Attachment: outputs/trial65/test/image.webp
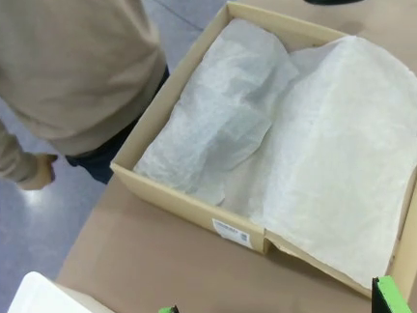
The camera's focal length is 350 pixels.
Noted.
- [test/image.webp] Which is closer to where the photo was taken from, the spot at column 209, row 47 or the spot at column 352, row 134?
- The spot at column 352, row 134.
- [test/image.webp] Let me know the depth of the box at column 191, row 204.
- 40.5cm.
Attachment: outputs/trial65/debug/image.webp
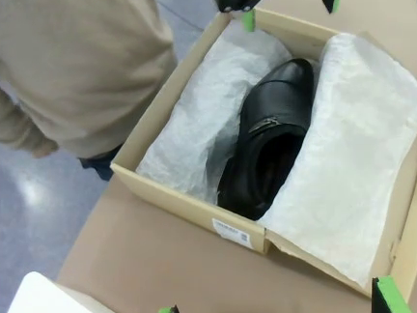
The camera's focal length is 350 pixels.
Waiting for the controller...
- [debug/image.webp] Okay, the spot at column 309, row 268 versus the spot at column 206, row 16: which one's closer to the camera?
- The spot at column 309, row 268.
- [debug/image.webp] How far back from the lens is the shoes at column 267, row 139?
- 45.6cm.
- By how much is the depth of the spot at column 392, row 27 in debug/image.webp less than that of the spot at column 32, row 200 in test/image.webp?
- 101.5cm.
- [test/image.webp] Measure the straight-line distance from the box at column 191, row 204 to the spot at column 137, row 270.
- 16.5cm.
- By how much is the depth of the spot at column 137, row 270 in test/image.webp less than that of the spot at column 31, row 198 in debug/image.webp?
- 116.4cm.
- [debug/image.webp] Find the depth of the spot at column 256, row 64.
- 53.7cm.
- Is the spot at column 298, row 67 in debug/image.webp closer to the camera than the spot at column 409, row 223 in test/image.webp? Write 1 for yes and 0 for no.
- 0
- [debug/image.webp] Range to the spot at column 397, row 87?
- 47.5cm.
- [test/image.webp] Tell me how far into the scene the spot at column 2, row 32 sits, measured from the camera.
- 43.9cm.
